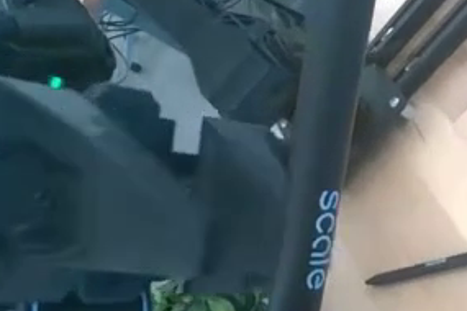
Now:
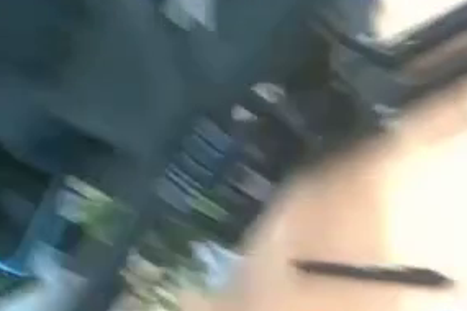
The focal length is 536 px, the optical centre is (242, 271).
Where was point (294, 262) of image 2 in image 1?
[364, 281]
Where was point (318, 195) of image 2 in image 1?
[363, 208]
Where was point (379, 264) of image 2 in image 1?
[451, 252]
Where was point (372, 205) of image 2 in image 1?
[420, 197]
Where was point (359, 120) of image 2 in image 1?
[376, 123]
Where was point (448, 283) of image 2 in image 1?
out of view
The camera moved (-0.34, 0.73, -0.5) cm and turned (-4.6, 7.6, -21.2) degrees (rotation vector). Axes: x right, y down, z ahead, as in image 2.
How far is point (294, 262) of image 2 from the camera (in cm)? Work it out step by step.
Match in image 1: (364, 281)
Lens distortion: small
With the camera's turn undone = (364, 281) rotated by (4.6, -7.6, 21.2) degrees = (289, 269)
Shift in y = 269 - 262 = 7 px, too small to triangulate
Estimated depth ≈ 49.8 cm
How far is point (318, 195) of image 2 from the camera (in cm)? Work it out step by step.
Match in image 1: (363, 208)
Lens distortion: small
With the camera's turn undone = (363, 208) rotated by (4.6, -7.6, 21.2) degrees = (314, 202)
Shift in y = 202 - 195 = 7 px, too small to triangulate
Estimated depth ≈ 52.1 cm
